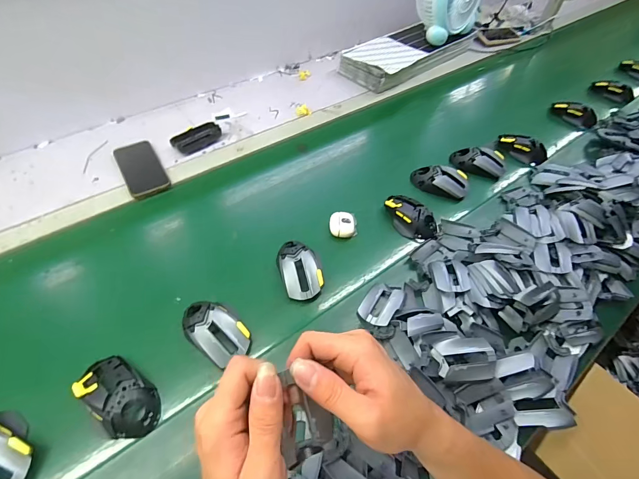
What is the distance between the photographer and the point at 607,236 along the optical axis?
606 millimetres

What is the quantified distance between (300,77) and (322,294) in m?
0.677

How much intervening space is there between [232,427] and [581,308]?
0.555 meters

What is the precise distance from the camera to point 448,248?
60.0 centimetres

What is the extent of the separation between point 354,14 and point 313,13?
132 millimetres

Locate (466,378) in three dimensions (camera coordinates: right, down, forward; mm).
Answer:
(194, 184, 440)

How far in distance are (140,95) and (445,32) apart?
89.3cm

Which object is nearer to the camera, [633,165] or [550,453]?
[550,453]

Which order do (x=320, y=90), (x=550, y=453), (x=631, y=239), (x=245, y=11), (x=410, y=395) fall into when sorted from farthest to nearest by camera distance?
1. (x=245, y=11)
2. (x=320, y=90)
3. (x=631, y=239)
4. (x=550, y=453)
5. (x=410, y=395)

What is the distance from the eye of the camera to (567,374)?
472 millimetres

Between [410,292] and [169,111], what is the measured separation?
701 mm

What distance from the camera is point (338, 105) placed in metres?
0.869

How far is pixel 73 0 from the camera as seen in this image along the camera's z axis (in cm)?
78.1

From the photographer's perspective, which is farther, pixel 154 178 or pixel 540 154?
pixel 540 154

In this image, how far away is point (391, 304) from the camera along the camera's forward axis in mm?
512

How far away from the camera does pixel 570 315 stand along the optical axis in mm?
516

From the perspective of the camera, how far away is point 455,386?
45.7cm

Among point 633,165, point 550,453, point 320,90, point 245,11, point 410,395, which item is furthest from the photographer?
point 245,11

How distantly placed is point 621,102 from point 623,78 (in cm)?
13.7

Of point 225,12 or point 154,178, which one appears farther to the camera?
point 225,12

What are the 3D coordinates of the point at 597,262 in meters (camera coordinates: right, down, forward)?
(0.484, 0.039, 0.579)

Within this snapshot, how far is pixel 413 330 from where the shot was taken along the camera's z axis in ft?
1.577

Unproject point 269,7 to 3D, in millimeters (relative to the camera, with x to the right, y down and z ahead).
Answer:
(-152, -708, 1018)
